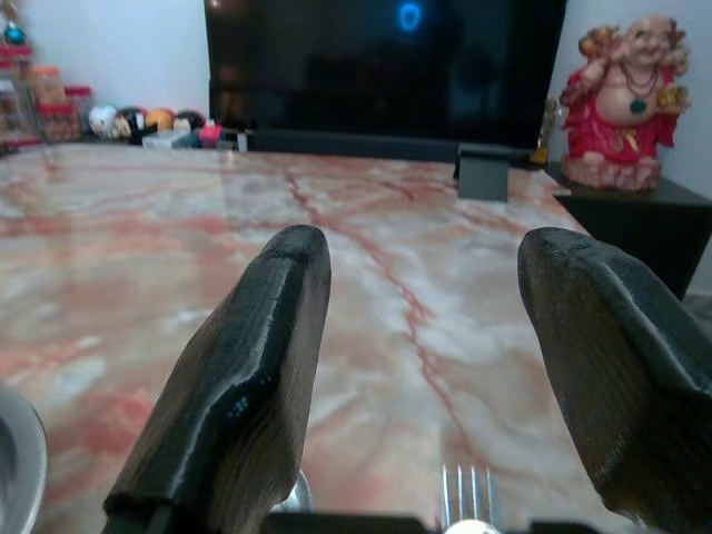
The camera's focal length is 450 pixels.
Depth to the spot at (6, 295), please.
[A] 38.5 cm [B] 23.0 cm [C] 108.1 cm [D] 64.6 cm
-> [A]
Which sits further from the lens, the spot at (382, 458) or the spot at (164, 339)?
[A] the spot at (164, 339) [B] the spot at (382, 458)
-> [A]
is the spot at (483, 385) closer than 60 cm to the camera
[A] No [B] Yes
-> [B]
Which sits further from the lens, the spot at (160, 292) or the spot at (474, 233)?
[A] the spot at (474, 233) [B] the spot at (160, 292)
-> [A]
What's the length of the vector from the spot at (382, 458) to the spot at (164, 339)?
[A] 9.4 cm [B] 18.7 cm
-> [B]
Let me know the depth of the spot at (105, 415).
[A] 11.7 cm [B] 25.4 cm
-> [B]
